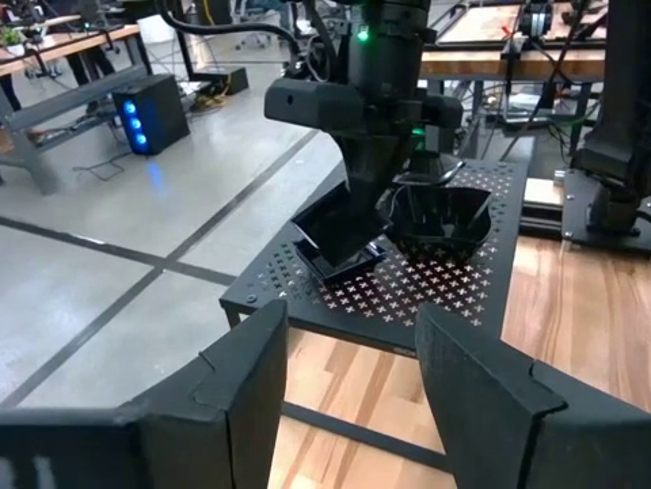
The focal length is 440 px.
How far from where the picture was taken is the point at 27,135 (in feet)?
9.44

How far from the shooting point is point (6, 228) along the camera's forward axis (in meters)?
2.65

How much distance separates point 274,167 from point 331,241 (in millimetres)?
2684

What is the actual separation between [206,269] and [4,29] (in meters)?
2.08

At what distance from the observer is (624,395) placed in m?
0.43

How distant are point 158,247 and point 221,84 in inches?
102.34

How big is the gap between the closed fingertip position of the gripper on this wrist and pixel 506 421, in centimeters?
4.7

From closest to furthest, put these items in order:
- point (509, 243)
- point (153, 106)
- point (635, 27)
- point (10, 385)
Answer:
point (509, 243), point (635, 27), point (10, 385), point (153, 106)

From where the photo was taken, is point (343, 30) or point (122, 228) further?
point (122, 228)

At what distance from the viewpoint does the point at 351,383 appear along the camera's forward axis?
1.583 feet

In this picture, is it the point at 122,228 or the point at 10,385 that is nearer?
the point at 10,385

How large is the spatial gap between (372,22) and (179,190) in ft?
8.98

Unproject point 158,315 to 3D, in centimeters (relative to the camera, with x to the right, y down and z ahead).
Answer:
(-72.2, 30.7, 187.5)

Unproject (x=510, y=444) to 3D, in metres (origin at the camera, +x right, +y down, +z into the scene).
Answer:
(0.028, 0.030, 0.066)

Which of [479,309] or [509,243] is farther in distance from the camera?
[509,243]

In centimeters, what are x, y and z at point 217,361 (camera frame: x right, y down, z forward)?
(-1.7, 1.9, 7.1)

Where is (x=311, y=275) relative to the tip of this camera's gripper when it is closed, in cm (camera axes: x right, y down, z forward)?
(-2.2, 0.7, 28.6)

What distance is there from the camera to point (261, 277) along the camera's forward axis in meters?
0.40

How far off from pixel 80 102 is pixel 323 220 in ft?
10.87

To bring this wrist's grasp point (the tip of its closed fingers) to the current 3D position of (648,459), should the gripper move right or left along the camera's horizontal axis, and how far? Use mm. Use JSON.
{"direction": "right", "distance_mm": 23}

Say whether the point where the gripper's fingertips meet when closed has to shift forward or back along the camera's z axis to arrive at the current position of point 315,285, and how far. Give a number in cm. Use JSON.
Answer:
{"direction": "forward", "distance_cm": 27.4}

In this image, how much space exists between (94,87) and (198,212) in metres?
1.39

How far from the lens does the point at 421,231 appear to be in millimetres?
414

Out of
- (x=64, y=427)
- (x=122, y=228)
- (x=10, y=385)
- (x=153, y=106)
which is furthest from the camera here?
(x=153, y=106)

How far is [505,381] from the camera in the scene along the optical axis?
68mm

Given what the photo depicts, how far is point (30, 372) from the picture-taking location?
1681mm

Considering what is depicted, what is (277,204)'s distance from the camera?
8.408 feet
